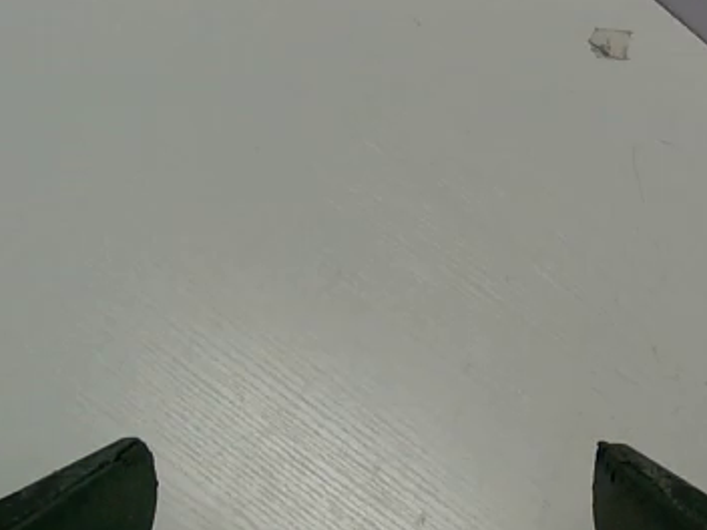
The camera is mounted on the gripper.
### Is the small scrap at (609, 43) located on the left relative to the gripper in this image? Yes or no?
No

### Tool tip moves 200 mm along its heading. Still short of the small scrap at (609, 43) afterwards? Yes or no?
Yes

